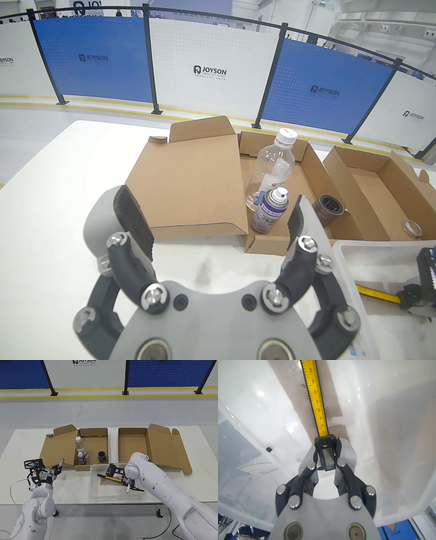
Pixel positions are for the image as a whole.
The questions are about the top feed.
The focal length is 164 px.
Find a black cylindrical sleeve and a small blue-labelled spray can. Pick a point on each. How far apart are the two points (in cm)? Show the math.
Black cylindrical sleeve: at (328, 207), depth ≈ 32.4 cm
Small blue-labelled spray can: at (270, 211), depth ≈ 27.5 cm
Offset in the image plane ≈ 13.7 cm
Depth offset = 32.4 - 27.5 = 4.9 cm
Total distance = √(offset in the image plane² + depth offset²) = √(13.7² + 4.9²) = 14.5 cm
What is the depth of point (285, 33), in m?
1.635
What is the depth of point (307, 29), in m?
1.923
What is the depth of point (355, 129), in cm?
227.7
